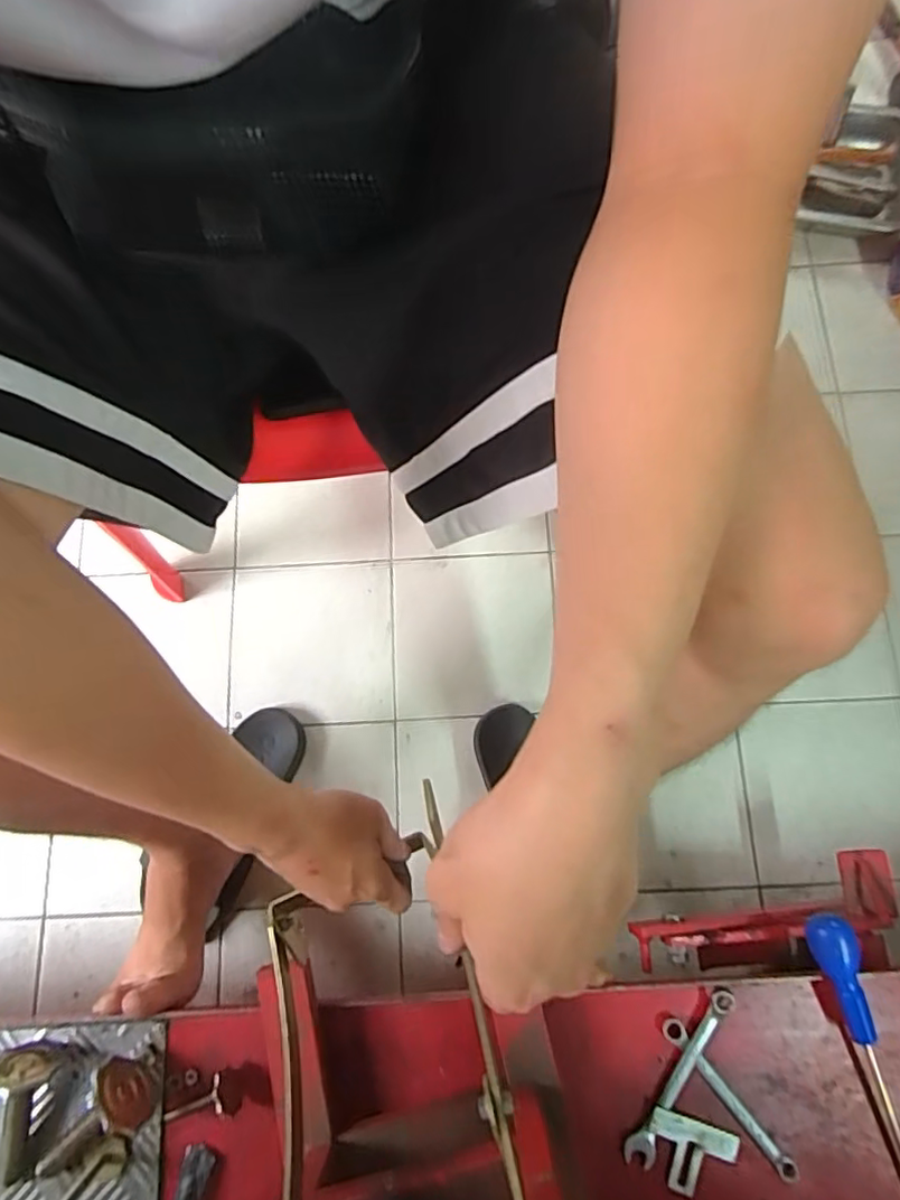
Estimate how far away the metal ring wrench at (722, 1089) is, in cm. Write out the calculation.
Edge pixels: (665, 1019), (797, 1179)
Actual size across the view ≈ 16.3 cm
Size in the image = sqrt((797 - 665)^2 + (1179 - 1019)^2) = 207 px
Focal length ≈ 650 px
Distance = focal length * actual size / size in the image = 650 * 16.3 / 207 = 51.2 cm
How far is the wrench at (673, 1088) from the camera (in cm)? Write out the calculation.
Edge pixels: (728, 992), (627, 1163)
Actual size across the view ≈ 15.7 cm
Size in the image = sqrt((728 - 627)^2 + (1163 - 992)^2) = 199 px
Distance = focal length * actual size / size in the image = 650 * 15.7 / 199 = 51.3 cm
